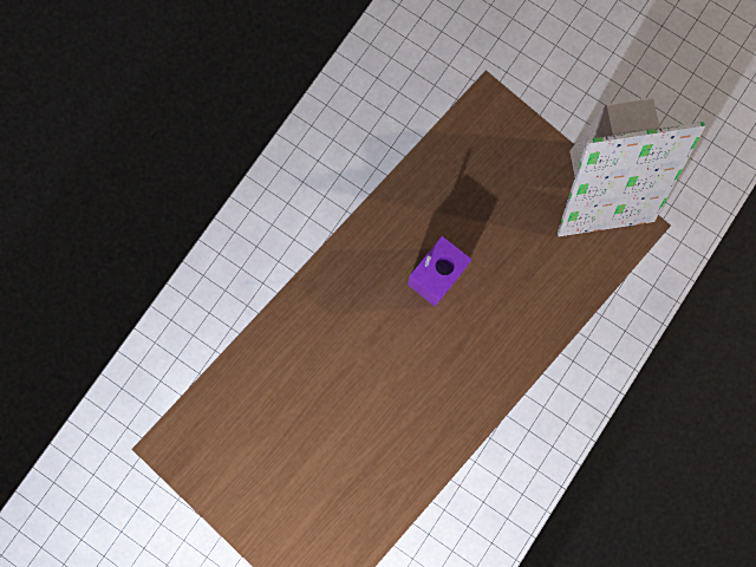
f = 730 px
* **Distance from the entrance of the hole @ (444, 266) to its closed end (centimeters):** 3.1 cm
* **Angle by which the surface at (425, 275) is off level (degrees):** 1 degree
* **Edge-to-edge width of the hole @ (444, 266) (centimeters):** 2.3 cm
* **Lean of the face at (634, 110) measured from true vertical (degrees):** 90 degrees
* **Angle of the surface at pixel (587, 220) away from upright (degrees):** 19 degrees
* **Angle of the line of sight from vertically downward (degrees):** 9 degrees
